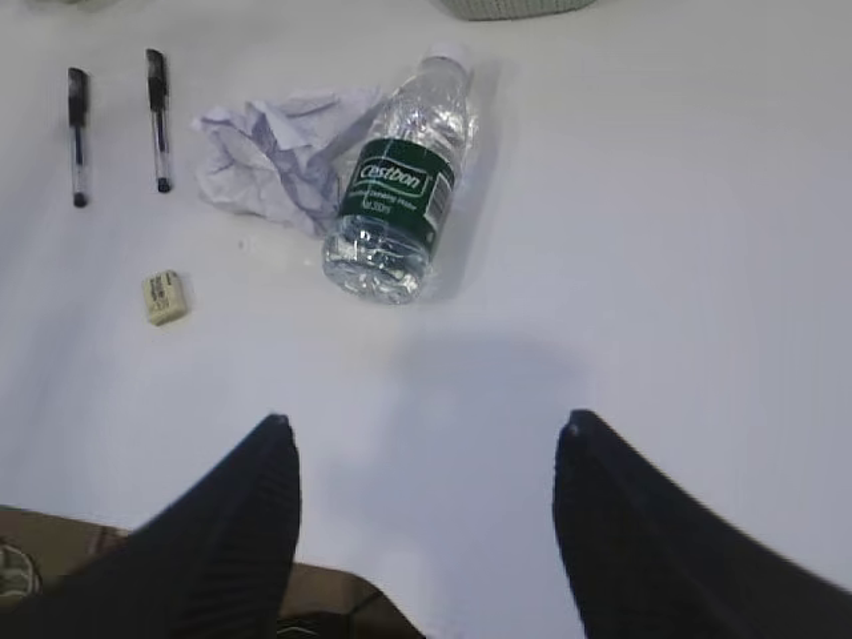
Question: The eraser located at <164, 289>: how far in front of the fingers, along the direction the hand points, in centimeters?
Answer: 29.4 centimeters

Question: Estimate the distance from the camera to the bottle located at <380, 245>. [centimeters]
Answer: 35.4 centimeters

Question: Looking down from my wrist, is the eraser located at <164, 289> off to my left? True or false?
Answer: True

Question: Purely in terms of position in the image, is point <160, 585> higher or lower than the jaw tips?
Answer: Lower

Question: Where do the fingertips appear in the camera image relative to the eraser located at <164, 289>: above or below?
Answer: Below

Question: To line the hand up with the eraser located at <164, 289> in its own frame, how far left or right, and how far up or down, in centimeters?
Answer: 16.2 centimeters left; 10.1 centimeters down

